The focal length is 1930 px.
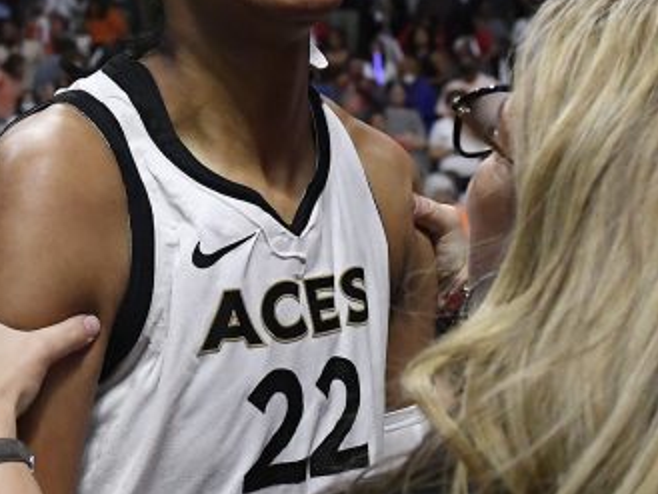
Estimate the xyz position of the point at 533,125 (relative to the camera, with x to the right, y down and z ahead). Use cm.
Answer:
(17, -10, 157)

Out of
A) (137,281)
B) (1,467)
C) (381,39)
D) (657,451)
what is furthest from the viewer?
(381,39)

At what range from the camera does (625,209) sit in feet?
4.98

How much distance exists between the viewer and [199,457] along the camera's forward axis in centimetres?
225

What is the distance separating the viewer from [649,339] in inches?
58.5

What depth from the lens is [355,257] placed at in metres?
2.45

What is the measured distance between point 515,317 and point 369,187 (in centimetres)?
107

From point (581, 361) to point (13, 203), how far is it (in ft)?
2.76

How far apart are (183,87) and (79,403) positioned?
1.51 ft

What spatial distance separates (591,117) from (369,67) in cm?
1610

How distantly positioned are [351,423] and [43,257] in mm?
497

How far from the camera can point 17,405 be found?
1911 mm

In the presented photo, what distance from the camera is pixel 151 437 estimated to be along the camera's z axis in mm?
2208

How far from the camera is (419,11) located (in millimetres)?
19043

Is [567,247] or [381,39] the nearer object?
[567,247]

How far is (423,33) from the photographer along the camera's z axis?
17.9 meters

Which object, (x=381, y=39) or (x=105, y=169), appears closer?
(x=105, y=169)

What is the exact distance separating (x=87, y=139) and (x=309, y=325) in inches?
14.1

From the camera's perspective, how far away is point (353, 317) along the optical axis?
2397 mm

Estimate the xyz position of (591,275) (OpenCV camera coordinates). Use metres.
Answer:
(0.20, 0.02, 1.51)

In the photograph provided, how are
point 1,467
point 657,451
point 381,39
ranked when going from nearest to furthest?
point 657,451, point 1,467, point 381,39

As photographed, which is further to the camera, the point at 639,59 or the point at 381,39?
the point at 381,39

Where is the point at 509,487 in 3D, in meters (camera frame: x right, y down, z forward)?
(0.14, 0.18, 1.47)
